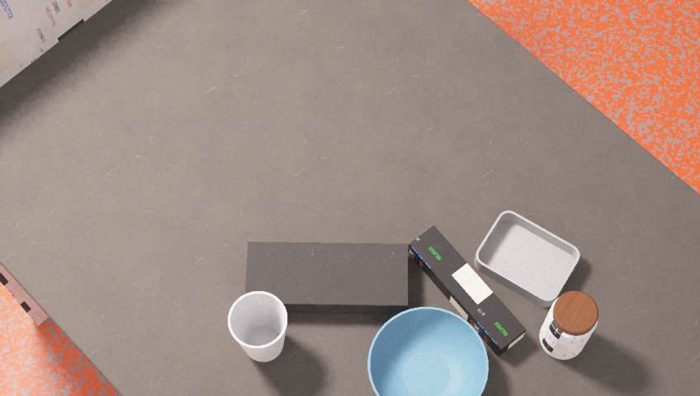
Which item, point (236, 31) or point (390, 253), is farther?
point (236, 31)

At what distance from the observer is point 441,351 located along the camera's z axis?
1635mm

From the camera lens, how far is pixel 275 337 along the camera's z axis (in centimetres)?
164.7

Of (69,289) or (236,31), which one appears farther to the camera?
(236,31)

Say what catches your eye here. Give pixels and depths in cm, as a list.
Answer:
- tray (526, 258): 169.0 cm
- bowl (428, 355): 163.4 cm

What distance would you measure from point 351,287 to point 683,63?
1.412m

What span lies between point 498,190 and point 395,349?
288mm

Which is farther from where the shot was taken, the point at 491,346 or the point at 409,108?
the point at 409,108

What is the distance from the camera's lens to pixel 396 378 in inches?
63.81

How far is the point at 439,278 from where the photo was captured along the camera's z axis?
1643 mm

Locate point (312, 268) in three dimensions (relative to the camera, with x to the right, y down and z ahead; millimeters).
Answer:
(-52, 97, 1644)

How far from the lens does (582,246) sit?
1.700 m

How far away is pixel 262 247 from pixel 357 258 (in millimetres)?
134

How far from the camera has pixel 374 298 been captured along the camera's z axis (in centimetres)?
162.6

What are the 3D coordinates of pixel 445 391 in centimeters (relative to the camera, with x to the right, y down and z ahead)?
(12.9, 26.2, 161.4)

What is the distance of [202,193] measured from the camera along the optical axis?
1.737 metres

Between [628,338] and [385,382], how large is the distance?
1.125ft

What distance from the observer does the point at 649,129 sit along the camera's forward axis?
267.3 centimetres
